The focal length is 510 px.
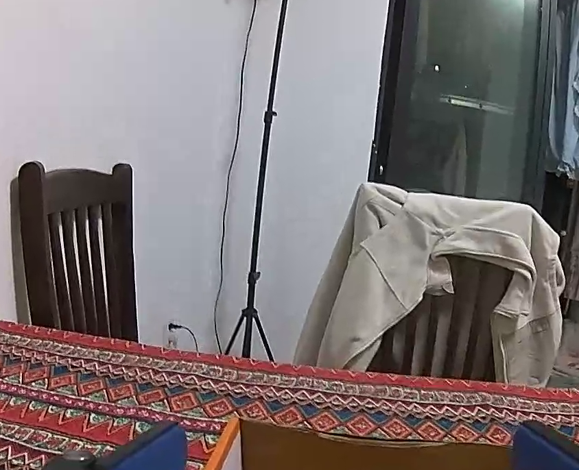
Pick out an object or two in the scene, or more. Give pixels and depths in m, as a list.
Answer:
- cream jacket (424, 273): 1.112 m

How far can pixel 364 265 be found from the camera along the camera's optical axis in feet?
3.674

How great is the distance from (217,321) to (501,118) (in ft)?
4.497

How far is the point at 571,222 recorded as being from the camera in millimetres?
2901

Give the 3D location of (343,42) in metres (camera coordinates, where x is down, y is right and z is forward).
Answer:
(-0.710, 0.180, 1.786)

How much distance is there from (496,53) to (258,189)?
1.114 meters

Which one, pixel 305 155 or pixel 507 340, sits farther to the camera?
pixel 305 155

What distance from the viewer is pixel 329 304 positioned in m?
1.186

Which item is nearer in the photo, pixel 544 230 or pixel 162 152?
pixel 544 230

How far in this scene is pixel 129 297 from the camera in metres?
1.114

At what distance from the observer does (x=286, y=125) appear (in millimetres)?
1797

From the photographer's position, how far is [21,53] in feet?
2.332

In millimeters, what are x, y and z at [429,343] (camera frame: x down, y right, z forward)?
(254, 327, 1157)

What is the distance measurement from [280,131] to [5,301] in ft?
4.051

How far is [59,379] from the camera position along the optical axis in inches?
19.93

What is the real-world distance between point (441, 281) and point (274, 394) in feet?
2.257

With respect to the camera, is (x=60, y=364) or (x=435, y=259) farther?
(x=435, y=259)

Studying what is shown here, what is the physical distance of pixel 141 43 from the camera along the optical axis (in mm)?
1138
